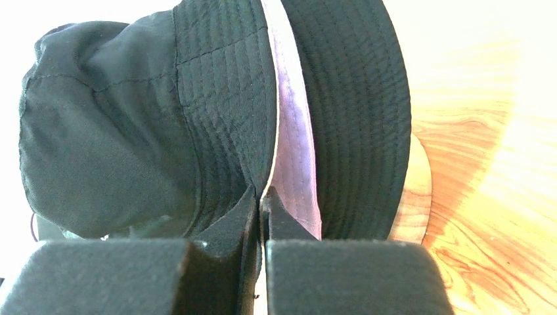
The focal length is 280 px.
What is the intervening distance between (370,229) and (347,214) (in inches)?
0.61

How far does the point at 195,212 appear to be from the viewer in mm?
155

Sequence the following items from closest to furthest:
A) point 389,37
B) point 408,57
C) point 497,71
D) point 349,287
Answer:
1. point 349,287
2. point 389,37
3. point 497,71
4. point 408,57

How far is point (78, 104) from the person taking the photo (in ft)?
0.466

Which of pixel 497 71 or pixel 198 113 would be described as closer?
pixel 198 113

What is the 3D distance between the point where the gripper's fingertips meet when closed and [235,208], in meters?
0.041

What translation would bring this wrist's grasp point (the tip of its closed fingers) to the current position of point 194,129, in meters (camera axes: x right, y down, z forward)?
(-0.038, -0.034, 0.002)

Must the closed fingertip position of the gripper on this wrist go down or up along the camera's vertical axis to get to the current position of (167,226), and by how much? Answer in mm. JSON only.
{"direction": "down", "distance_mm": 20}

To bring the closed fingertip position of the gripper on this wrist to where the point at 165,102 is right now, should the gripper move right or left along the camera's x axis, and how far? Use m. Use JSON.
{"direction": "left", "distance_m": 0.053}

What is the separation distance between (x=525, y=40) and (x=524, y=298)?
0.453ft

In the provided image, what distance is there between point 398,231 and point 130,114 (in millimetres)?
171

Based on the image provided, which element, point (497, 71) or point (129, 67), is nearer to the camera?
point (129, 67)

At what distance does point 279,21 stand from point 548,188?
0.479ft

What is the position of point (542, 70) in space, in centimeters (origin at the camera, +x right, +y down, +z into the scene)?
(13.8, -4.4, 14.5)

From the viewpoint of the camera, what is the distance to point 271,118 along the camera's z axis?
137 millimetres

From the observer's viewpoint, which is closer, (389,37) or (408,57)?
(389,37)

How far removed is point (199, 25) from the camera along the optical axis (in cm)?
15.2

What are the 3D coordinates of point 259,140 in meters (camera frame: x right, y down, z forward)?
(-0.008, -0.007, 0.140)

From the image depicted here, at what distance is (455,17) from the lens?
222 mm

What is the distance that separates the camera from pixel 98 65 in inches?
5.88

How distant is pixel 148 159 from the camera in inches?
5.75

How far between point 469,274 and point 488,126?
8.5cm

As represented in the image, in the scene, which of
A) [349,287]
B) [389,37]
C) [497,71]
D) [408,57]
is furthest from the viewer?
[408,57]

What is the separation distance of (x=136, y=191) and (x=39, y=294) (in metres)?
0.127

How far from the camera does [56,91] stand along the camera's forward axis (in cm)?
14.1

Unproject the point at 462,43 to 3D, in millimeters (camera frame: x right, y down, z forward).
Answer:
(137, -83, 206)

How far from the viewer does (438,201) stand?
0.182 metres
